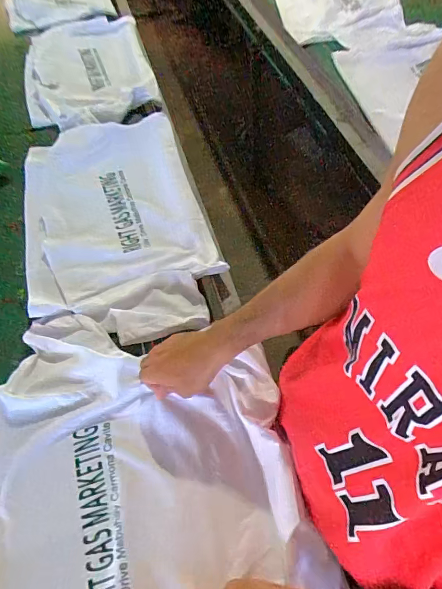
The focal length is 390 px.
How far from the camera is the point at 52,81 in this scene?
40.47 inches

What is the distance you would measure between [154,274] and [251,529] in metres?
0.437

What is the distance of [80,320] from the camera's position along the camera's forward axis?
68.5cm

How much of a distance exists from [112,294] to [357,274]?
0.436 m

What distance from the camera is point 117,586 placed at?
482 millimetres

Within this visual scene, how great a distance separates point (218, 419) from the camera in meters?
0.580

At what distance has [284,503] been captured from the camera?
1.653ft

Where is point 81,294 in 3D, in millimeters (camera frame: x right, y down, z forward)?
(-254, 0, 716)

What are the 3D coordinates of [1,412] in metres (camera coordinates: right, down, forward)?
(-0.328, 0.176, 0.590)

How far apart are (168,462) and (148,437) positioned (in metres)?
0.046

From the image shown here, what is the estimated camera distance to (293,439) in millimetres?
499

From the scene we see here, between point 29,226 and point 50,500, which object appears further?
point 29,226

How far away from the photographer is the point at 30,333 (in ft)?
2.213

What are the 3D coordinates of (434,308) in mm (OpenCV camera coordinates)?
(119, 8, 221)

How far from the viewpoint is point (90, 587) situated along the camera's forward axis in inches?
19.15

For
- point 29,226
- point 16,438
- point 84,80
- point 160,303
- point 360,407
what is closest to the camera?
point 360,407

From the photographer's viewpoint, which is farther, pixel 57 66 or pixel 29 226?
pixel 57 66

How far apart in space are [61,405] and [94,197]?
1.477ft

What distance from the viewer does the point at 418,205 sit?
0.760 ft

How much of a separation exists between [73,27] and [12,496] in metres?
1.191

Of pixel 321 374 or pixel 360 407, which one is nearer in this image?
pixel 360 407

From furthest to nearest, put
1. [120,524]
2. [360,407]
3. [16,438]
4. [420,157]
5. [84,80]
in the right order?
[84,80] → [16,438] → [120,524] → [360,407] → [420,157]

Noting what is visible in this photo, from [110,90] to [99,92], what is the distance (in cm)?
3.0
